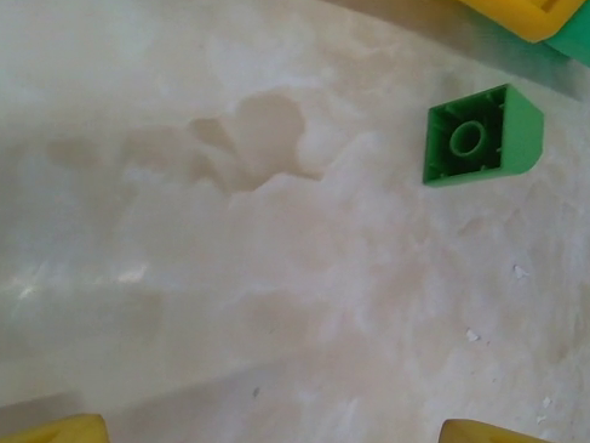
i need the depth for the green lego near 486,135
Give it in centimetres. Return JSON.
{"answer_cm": 16.9}
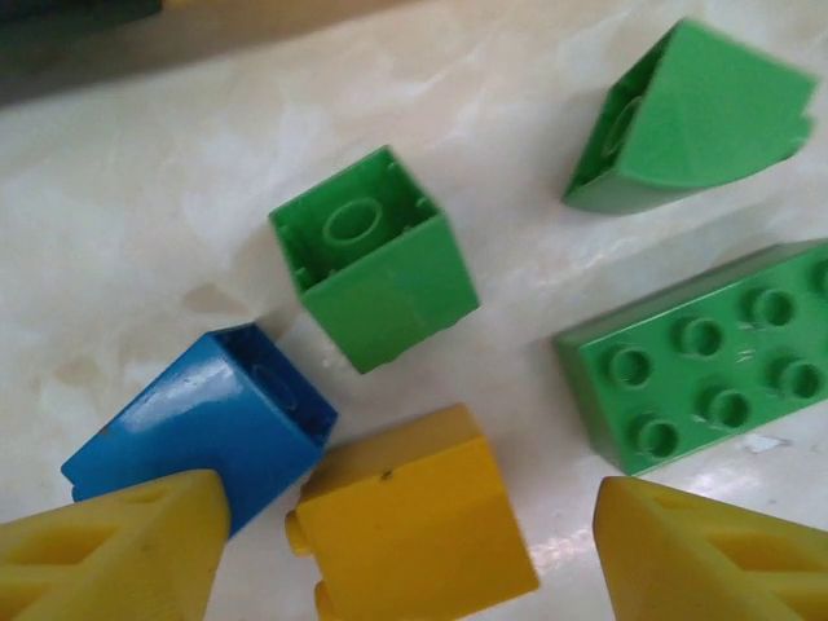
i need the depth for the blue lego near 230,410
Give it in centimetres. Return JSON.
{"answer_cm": 9.4}
